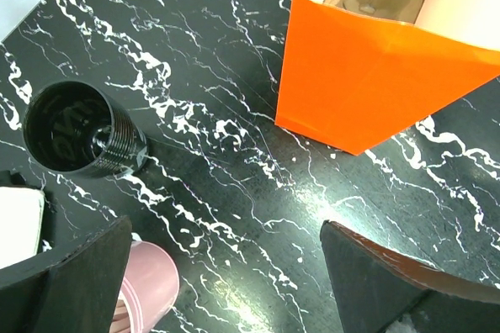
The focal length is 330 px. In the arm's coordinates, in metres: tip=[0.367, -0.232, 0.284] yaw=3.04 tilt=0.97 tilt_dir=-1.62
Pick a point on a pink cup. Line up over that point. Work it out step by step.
Pink cup: at (149, 289)
Spot straight below the gripper: (246, 222)
Gap right in the picture ~ -0.092 m
Gap up in the picture ~ -0.065 m
Picture right, in the arm's axes = (cos(yaw), sin(yaw)) = (cos(3.04), sin(3.04)) = (-0.995, 0.101)
Picture up, in the arm's axes = (-sin(yaw), cos(yaw)) = (-0.101, -0.995)
Move = gap right * picture right + gap up * picture up = -0.092 * (-0.995, 0.101) + (-0.065) * (-0.101, -0.995) = (0.098, 0.055) m
New position = tip + move = (0.367, -0.232) + (0.098, 0.055) = (0.465, -0.177) m
Length of the move = sqrt(0.098**2 + 0.055**2) = 0.112 m
Already lined up (within 0.02 m)? 0.112 >= 0.02, so no
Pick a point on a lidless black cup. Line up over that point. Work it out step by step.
Lidless black cup: at (80, 132)
Spot straight below the gripper: (246, 222)
Gap right in the picture ~ -0.187 m
Gap up in the picture ~ 0.101 m
Picture right, in the arm's axes = (cos(yaw), sin(yaw)) = (cos(3.04), sin(3.04)) = (-0.995, 0.101)
Picture up, in the arm's axes = (-sin(yaw), cos(yaw)) = (-0.101, -0.995)
Move = gap right * picture right + gap up * picture up = -0.187 * (-0.995, 0.101) + 0.101 * (-0.101, -0.995) = (0.176, -0.119) m
New position = tip + move = (0.367, -0.232) + (0.176, -0.119) = (0.543, -0.351) m
Length of the move = sqrt(0.176**2 + (-0.119)**2) = 0.212 m
Already lined up (within 0.02 m)? 0.212 >= 0.02, so no
